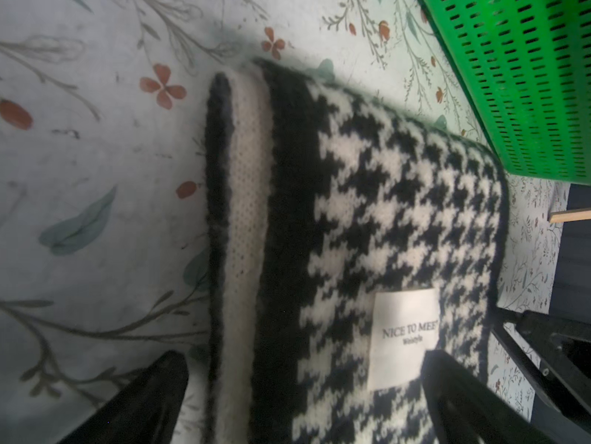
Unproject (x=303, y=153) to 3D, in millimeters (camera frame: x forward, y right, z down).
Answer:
(76, 3, -20)

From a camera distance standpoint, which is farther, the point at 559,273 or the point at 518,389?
the point at 559,273

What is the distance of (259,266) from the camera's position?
76 mm

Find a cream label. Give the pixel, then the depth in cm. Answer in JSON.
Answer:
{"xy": [403, 337], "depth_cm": 11.8}

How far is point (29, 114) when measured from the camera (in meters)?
0.075

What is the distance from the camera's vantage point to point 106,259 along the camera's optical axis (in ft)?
0.291

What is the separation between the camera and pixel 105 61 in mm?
84

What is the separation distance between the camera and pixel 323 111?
0.081 meters

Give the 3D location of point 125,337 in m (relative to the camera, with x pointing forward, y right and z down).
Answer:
(0.094, -0.063, 0.040)

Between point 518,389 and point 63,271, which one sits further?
point 518,389

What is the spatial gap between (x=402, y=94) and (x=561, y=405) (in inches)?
9.90

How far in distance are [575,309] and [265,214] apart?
0.756 meters

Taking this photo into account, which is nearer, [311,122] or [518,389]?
[311,122]

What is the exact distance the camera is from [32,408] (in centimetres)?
8.1

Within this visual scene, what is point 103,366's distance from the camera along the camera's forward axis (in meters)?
0.091

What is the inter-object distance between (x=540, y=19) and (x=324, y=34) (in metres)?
0.128

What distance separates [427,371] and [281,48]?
14.3cm

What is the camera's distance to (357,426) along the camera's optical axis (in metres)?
0.106
